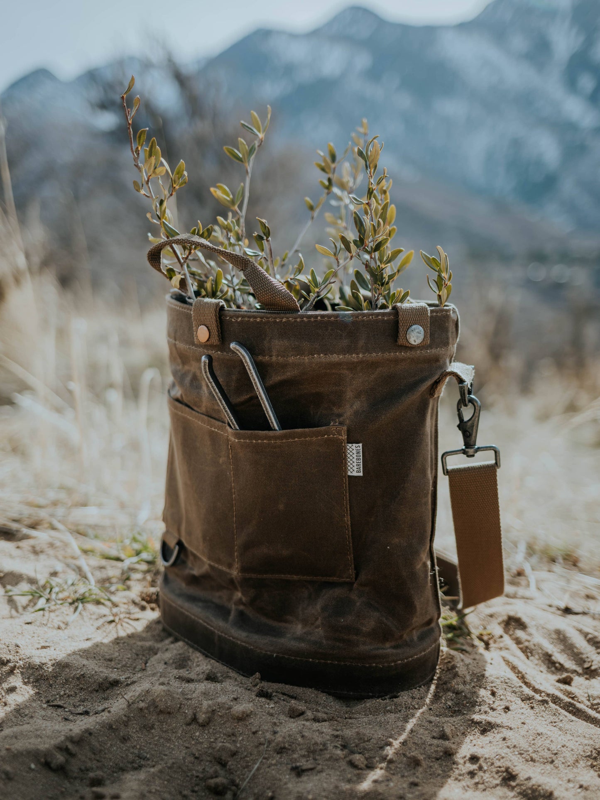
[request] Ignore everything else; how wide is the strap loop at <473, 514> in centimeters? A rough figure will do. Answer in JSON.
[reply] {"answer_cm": 4}
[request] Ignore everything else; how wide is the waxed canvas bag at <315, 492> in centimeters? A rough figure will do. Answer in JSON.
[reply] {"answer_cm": 27}
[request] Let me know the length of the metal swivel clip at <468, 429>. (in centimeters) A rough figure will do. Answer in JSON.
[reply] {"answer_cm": 6}
